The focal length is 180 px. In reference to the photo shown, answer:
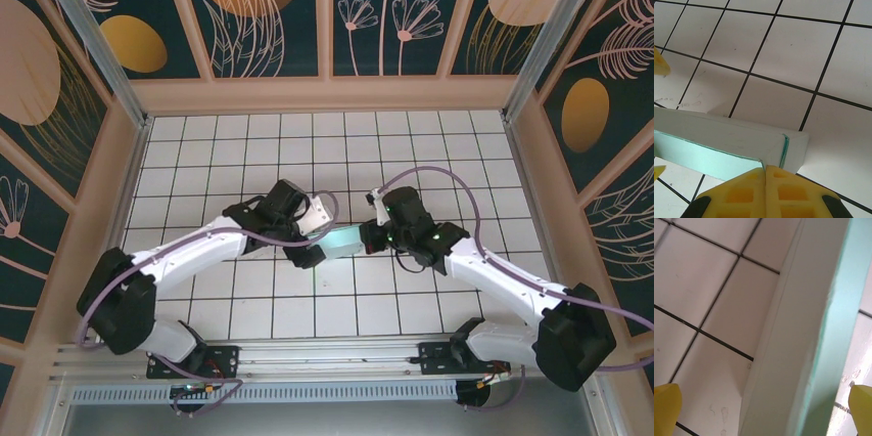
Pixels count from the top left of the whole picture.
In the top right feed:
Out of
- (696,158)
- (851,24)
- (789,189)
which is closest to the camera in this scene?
(789,189)

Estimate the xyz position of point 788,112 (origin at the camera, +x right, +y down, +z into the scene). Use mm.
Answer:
(32, 4, 229)

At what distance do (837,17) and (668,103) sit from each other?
292mm

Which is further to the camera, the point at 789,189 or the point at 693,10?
the point at 693,10

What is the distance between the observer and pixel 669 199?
10.04 inches

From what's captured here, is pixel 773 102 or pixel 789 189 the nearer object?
pixel 789 189

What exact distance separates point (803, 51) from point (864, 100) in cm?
9.8

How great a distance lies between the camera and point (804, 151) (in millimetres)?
202

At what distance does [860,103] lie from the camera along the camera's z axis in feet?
0.67

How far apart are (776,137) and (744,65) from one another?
0.18m

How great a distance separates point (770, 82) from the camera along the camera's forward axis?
24.9 cm

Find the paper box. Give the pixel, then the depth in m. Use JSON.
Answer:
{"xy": [706, 140], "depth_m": 0.103}

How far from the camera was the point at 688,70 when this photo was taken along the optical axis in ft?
1.01

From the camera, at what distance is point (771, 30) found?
270mm

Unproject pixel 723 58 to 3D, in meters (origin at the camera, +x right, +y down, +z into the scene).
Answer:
(-0.063, -0.081, 0.287)

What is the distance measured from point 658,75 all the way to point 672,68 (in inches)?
1.36

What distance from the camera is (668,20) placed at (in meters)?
0.36

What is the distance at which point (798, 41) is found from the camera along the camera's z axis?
0.25 m
